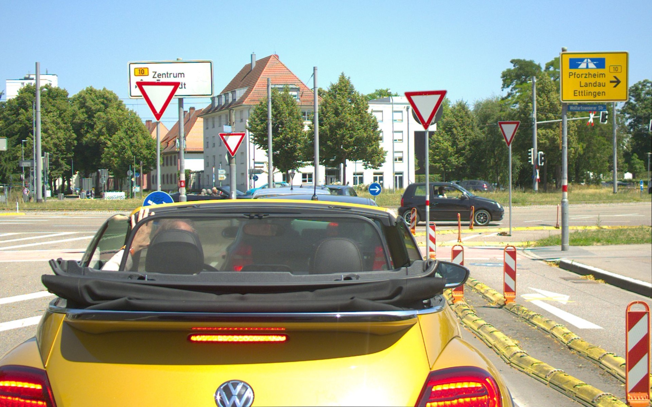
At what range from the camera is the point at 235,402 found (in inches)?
132

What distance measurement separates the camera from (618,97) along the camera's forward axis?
25.6m

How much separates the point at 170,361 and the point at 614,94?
23.4m

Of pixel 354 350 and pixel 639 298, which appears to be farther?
pixel 639 298

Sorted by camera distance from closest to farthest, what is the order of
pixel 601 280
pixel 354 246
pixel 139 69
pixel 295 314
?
pixel 295 314
pixel 354 246
pixel 601 280
pixel 139 69

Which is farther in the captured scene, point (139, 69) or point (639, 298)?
point (139, 69)

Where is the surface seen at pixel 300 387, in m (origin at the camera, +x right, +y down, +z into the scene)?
(-0.07, 0.55, 3.39)

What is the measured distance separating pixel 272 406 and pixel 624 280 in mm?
15482

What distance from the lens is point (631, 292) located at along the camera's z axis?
1708cm

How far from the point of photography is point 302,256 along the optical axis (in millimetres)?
4648

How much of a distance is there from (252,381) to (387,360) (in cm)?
41

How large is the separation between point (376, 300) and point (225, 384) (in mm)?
643

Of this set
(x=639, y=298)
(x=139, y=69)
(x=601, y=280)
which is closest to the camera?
(x=639, y=298)

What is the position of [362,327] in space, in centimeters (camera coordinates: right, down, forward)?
(12, 39, 358)

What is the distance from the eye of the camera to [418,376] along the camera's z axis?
348 cm

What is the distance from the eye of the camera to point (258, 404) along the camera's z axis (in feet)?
10.9

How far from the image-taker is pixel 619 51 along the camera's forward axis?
25.5 m

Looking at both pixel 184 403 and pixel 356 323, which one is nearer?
pixel 184 403

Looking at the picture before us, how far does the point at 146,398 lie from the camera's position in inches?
132

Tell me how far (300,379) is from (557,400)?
17.3 feet

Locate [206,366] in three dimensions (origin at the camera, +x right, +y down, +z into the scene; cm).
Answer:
(-35, 49, 343)

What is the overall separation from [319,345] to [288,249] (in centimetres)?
126

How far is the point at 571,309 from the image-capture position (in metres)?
14.5
